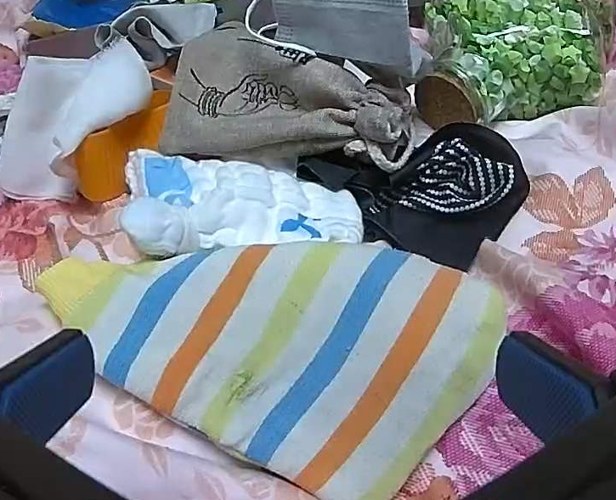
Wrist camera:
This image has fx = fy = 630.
**Please tell me the depth of the striped sock at [313, 351] as seen from the camera. (Unit: inches) No need to be exact.**
Approx. 10 inches.

**Is the spot at [518, 11] nearer to the camera than the black patterned sock at [458, 181], or the other way round?**
The black patterned sock at [458, 181].

**What depth would a depth sensor at the camera report for the grey face mask at [343, 15] in inches? No need to be exact.**
Approx. 12 inches.

**Compared with the spot at [70, 349], is the white cloth at [71, 113] closer to the camera?**
No.

**Depth reading at the spot at [206, 466] in inches? No need to be exact.**
Approx. 9 inches.

**What distance separates the orange container at [118, 155] from the camera in inches? No need to be exact.**
Approx. 14 inches.

